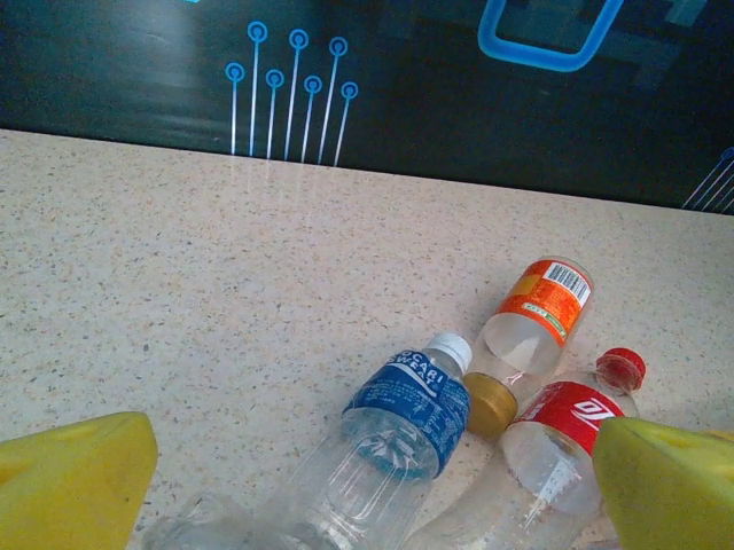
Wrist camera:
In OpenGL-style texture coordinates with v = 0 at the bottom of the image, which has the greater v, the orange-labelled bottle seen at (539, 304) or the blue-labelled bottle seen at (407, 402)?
The orange-labelled bottle.
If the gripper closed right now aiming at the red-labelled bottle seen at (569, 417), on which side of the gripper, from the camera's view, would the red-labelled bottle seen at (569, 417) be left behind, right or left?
Right.
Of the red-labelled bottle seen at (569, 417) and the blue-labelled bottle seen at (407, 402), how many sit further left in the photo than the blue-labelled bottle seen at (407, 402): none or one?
None.
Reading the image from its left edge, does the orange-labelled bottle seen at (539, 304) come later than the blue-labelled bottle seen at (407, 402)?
Yes.
